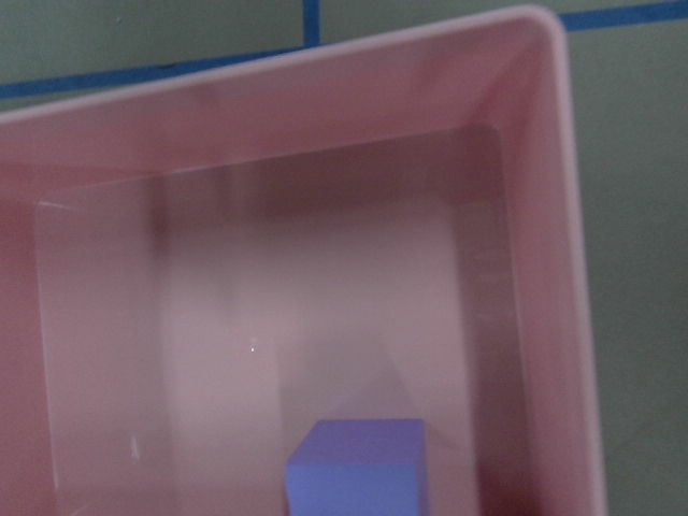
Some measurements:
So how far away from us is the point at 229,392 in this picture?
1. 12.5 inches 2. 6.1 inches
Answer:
1
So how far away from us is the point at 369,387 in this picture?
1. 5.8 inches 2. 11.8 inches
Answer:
2
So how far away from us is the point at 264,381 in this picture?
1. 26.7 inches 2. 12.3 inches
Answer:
2
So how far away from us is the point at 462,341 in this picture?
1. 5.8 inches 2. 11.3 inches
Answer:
2
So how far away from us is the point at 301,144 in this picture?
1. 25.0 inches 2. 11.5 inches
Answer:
2
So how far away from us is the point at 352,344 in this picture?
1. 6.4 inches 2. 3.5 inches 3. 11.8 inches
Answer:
3
